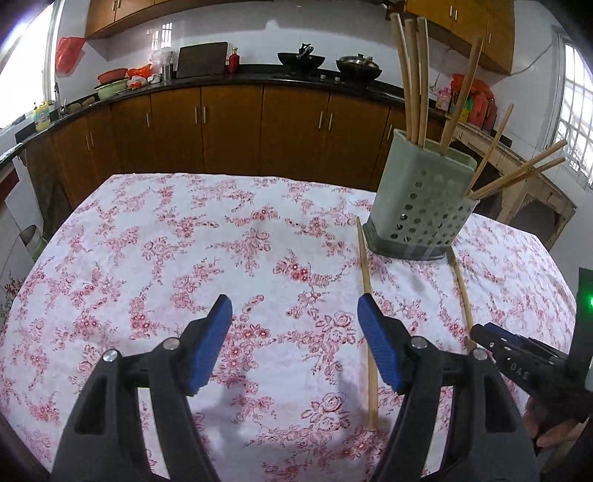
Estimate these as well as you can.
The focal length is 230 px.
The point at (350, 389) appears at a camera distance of 0.151 m.
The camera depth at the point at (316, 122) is 1.197 m.
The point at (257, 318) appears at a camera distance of 0.191 m.
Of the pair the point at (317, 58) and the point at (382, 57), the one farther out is the point at (382, 57).
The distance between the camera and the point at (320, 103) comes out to 1.116 m.
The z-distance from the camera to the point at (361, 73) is 1.131 m.
